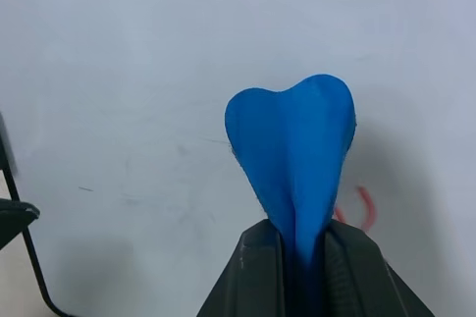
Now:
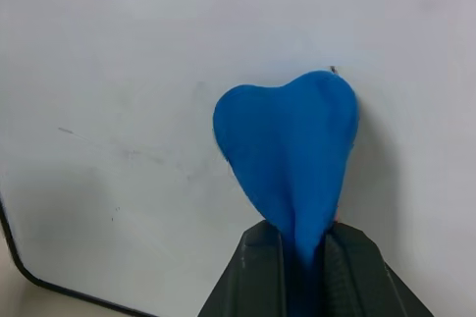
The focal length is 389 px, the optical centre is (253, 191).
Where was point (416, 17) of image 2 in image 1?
[321, 69]
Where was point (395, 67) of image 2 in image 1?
hidden
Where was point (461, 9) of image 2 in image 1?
[352, 61]
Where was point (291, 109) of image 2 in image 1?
moved
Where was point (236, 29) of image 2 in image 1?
[192, 89]
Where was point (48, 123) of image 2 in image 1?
[57, 173]
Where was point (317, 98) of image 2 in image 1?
moved
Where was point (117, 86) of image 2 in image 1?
[108, 139]
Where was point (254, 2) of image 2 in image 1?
[203, 69]
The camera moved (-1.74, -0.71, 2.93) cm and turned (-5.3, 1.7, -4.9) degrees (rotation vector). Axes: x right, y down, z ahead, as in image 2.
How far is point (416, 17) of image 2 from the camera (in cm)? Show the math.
Match in image 1: (321, 69)
Lens distortion: small
With the camera's turn undone = (321, 69) rotated by (5.3, -1.7, 4.9) degrees = (323, 35)
Shift in x = 323 − 416 = -93 px
Pixels from centre = 323 − 253 = 70 px
Depth = (focal length × move right − pixels from centre × move ahead) / shift = (389 × (-1.74) − 70 × 2.93) / (-93) = (-676.86 − 205.1) / (-93) = -881.96 / (-93) = 9.5 cm
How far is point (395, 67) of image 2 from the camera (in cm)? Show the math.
Match in image 1: hidden, so can't triangulate
Depth ≈ 10.0 cm
